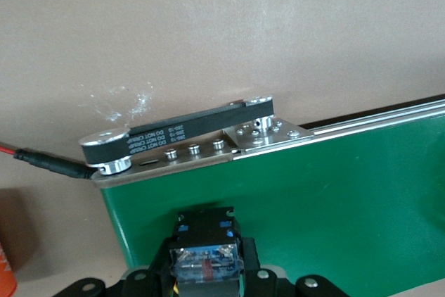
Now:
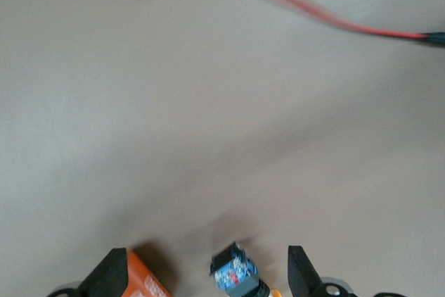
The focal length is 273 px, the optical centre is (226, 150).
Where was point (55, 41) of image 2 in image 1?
out of view
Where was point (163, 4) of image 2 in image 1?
out of view
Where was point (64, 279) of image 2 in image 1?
out of view
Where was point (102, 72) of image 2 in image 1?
out of view
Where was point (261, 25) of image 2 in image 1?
out of view
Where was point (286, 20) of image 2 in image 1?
out of view
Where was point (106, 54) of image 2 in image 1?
out of view
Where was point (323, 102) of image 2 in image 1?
out of view
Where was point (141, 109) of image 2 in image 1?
out of view
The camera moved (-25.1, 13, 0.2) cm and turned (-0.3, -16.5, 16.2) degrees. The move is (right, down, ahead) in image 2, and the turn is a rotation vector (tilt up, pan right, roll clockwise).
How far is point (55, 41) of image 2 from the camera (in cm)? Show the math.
Same point in image 1: out of view, so can't triangulate
Depth ≈ 22.9 cm
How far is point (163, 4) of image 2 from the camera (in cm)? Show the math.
Same point in image 1: out of view, so can't triangulate
Depth ≈ 22.3 cm
